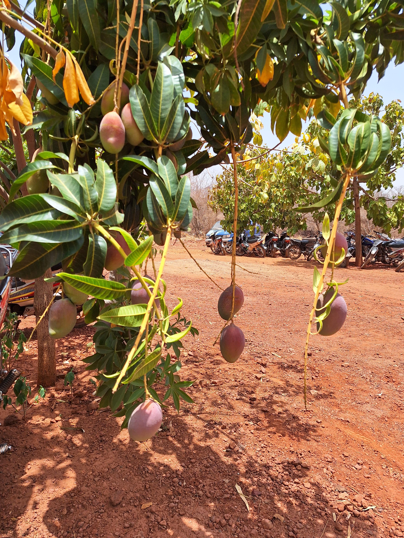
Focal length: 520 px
1. Find the distance between the hanging stem at (322, 278) and the camera. Measure in mm.
roughly 1168 mm
2. How far from the mango leaf at (42, 257) is the hanging stem at (322, 278)? Measure in mm.
roughly 614 mm
3. From where this photo was taken, how far away is the tree trunk at (43, 332)? Measure in mm.
roughly 2846 mm
